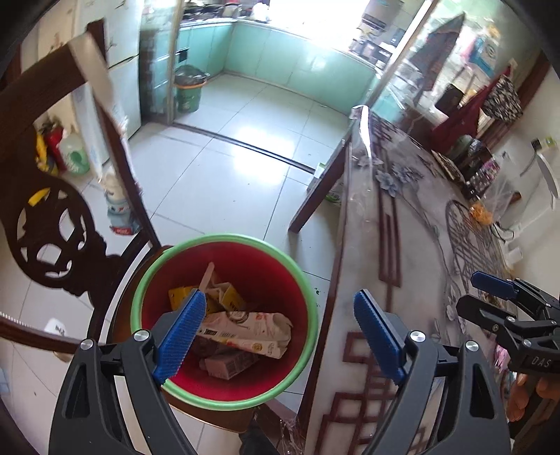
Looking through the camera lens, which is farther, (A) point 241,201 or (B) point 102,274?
(A) point 241,201

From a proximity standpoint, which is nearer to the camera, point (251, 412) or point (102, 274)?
point (102, 274)

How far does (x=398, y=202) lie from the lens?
353 millimetres

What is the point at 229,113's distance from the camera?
1.580 m

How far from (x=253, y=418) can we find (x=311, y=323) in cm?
34.4

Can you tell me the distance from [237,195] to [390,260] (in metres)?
1.027

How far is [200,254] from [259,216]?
2.799 feet

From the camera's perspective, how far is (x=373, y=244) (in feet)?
0.925

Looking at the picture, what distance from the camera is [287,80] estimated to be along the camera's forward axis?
6.763 feet

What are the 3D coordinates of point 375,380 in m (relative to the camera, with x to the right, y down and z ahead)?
(0.106, 0.163, 0.184)

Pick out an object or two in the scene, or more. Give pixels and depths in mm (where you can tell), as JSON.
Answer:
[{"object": "brownish flat box", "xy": [229, 364], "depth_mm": 331}, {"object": "pale snack pouch", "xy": [244, 331], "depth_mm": 322}, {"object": "table", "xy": [413, 245], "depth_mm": 311}, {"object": "red bucket", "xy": [224, 315], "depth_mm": 335}, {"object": "dark carved wooden chair", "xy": [52, 241]}]

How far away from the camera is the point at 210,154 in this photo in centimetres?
128.7

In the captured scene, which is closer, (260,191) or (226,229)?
(226,229)

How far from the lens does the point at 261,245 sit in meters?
0.309

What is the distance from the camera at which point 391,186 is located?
0.373m

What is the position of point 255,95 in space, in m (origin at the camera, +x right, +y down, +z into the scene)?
(-0.262, -1.463, 1.886)

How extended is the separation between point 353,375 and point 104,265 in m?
0.461

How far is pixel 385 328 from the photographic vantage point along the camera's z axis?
7.7 centimetres
